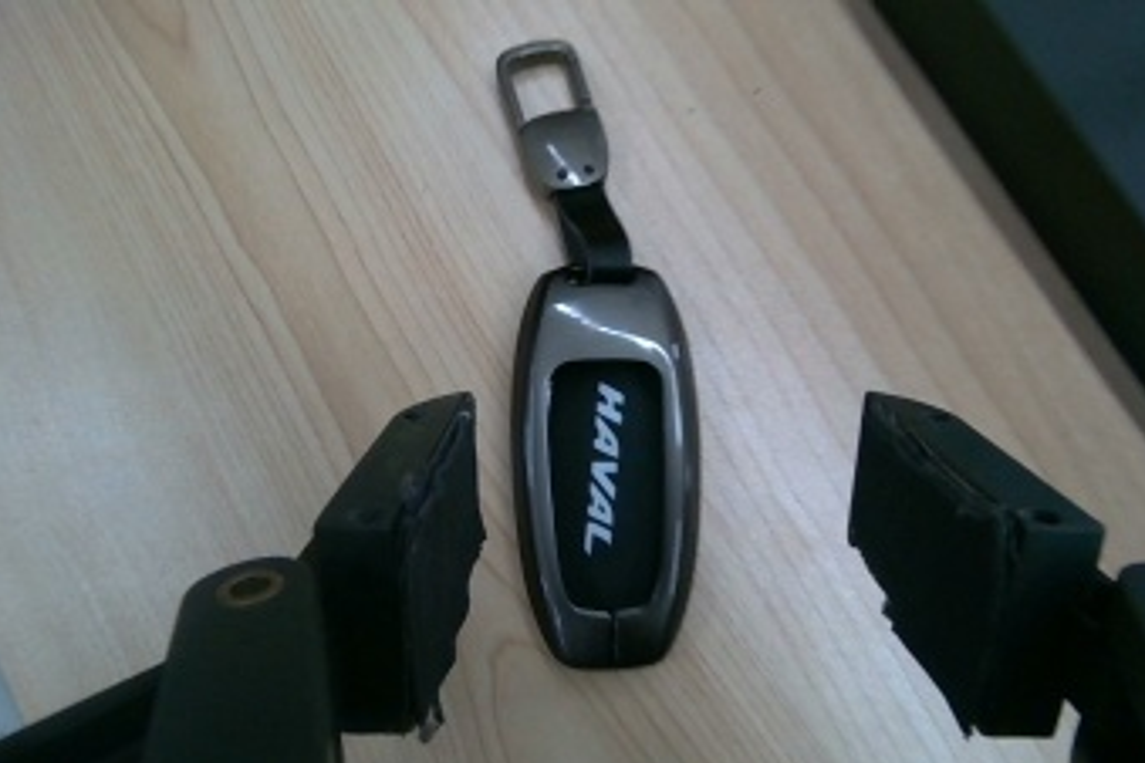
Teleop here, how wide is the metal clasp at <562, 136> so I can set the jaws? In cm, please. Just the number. 1.9
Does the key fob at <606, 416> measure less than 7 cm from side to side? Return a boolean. True
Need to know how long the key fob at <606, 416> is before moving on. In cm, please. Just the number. 8.3
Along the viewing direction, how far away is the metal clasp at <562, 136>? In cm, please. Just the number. 18.1
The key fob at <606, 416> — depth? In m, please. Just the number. 0.162
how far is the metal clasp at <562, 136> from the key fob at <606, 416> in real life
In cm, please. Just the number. 7.2
